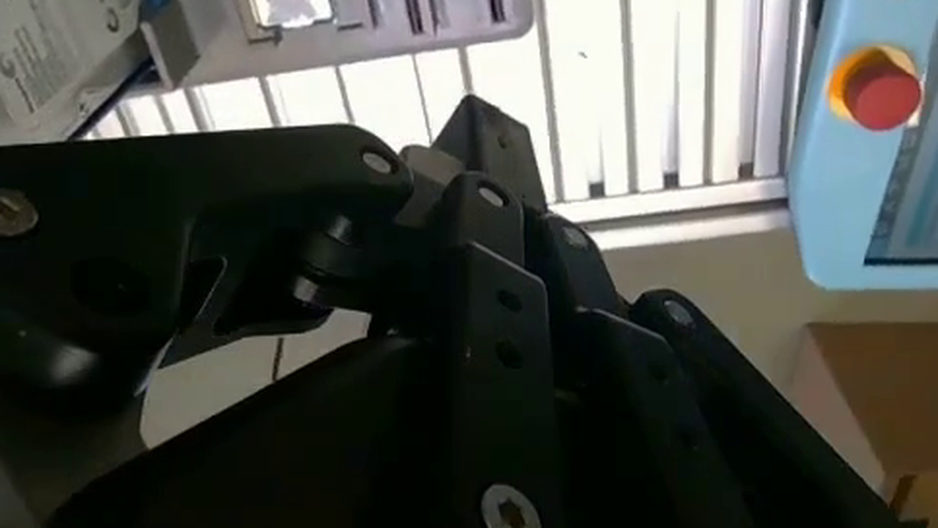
Input: how wide would u say the red button is
Output: Approximately 1.2 inches
